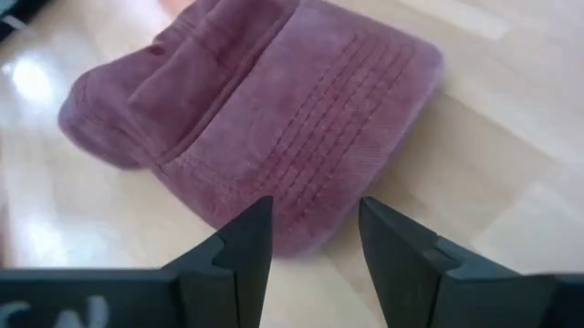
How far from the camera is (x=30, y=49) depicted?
387mm

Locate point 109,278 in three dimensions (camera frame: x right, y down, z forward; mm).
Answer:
(-21, 13, 34)

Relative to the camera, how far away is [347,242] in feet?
0.46

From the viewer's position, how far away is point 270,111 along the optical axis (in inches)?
5.23

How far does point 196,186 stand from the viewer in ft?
0.48

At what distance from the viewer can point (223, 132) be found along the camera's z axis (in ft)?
0.45

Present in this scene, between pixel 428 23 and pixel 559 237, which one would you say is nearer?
pixel 559 237

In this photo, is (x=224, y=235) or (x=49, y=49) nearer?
(x=224, y=235)

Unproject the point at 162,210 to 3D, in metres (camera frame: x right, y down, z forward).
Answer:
(-0.084, 0.030, 0.194)

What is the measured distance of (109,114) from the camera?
150mm

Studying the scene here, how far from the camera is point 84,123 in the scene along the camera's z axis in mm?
165

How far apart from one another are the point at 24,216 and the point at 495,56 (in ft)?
1.18

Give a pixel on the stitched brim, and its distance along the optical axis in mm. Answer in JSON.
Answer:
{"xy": [319, 155], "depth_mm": 122}

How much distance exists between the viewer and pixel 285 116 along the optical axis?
130 mm

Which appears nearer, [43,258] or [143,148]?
[143,148]

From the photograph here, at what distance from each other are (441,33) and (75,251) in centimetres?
27.8

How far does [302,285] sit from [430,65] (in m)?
0.11

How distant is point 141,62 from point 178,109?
4.0 cm
